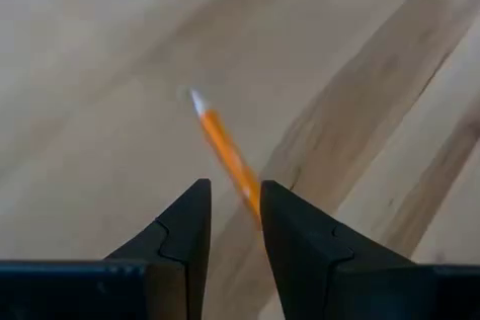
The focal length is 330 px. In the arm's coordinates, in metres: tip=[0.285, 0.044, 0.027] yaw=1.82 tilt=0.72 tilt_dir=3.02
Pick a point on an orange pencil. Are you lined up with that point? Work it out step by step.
Orange pencil: at (224, 153)
Where the gripper would land, going straight down: (212, 208)
Error right in the image ≈ 0.005 m
Error up in the image ≈ 0.024 m
Image right, in the arm's axes = (cos(yaw), sin(yaw)) = (cos(1.82), sin(1.82)) = (-0.247, 0.969)
Image up, in the arm's axes = (-sin(yaw), cos(yaw)) = (-0.969, -0.247)
Move = error right × image right + error up × image up = 0.005 × (-0.247, 0.969) + 0.024 × (-0.969, -0.247) = (-0.024, -0.001) m
Target = tip + move = (0.285, 0.044) + (-0.024, -0.001) = (0.261, 0.043) m
Length of the move = √((-0.024)² + (-0.001)²) = 0.024 m
Lined up (within 0.02 m)? 0.024 ≥ 0.02, so no
